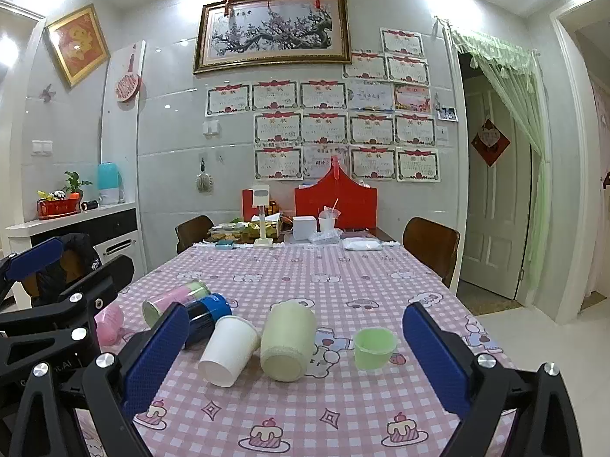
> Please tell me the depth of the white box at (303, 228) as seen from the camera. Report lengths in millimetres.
About 1130 millimetres
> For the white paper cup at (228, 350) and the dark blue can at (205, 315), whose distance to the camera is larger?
The dark blue can
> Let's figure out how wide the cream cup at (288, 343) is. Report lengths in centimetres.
About 7.1 centimetres
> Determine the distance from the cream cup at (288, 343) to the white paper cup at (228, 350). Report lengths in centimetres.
About 8.0 centimetres
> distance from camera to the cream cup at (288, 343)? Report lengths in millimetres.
About 314 millimetres
